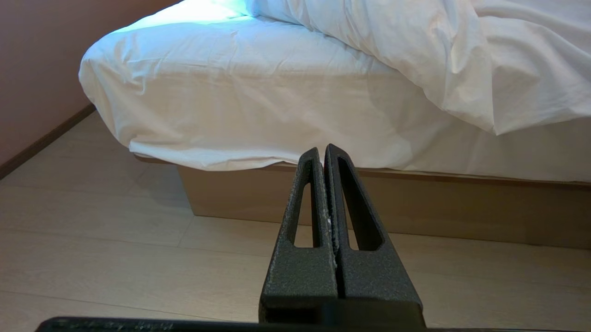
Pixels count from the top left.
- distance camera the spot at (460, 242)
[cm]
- 89.9cm
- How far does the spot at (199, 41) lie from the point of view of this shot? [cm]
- 67.4cm
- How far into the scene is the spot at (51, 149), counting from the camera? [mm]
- 1358mm
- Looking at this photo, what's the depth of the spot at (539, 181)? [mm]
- 647mm
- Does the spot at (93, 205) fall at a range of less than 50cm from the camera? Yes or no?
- No
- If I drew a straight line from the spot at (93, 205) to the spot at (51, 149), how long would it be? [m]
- 0.530m
